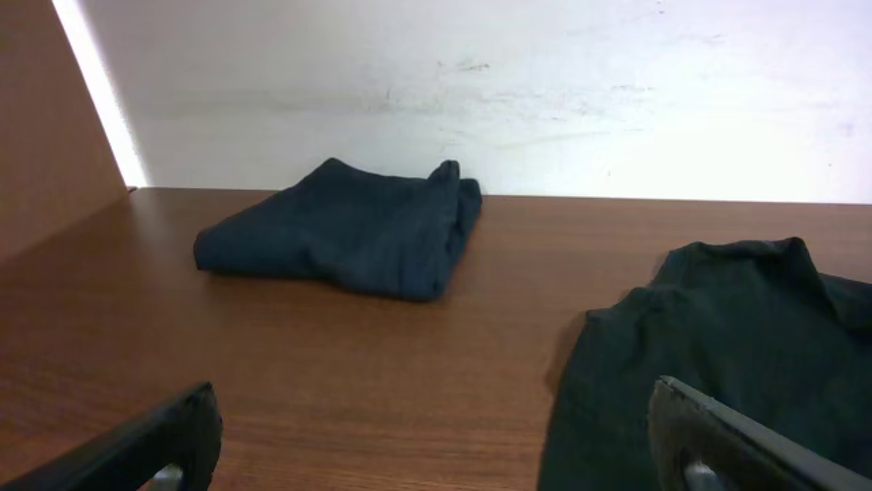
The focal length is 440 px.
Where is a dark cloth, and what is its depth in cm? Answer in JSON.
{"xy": [364, 231], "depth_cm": 47.4}
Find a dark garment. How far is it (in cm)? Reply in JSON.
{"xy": [743, 325], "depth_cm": 36.4}
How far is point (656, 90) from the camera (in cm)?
53.7
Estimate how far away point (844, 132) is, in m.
0.533
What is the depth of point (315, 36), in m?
0.559
